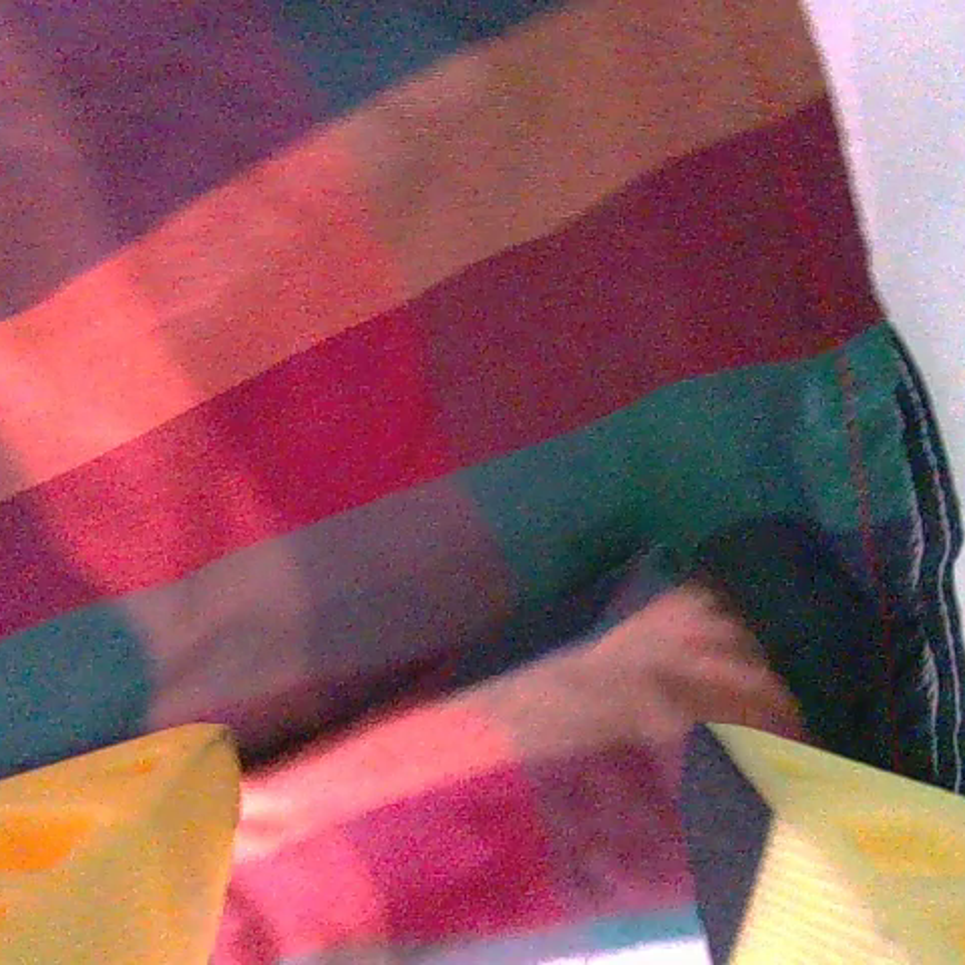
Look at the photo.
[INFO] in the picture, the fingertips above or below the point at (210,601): below
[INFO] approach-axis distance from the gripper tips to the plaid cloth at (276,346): 8.6 centimetres
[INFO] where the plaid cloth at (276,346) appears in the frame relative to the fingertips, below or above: above
